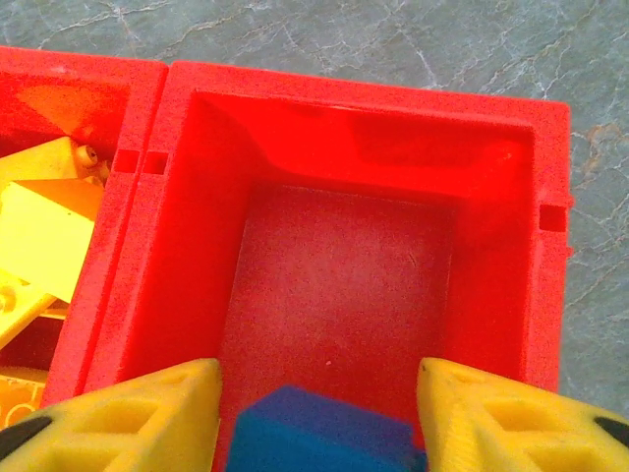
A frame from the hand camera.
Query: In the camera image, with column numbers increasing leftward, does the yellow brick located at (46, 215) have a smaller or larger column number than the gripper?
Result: larger
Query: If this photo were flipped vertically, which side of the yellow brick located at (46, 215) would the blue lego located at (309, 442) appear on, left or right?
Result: right
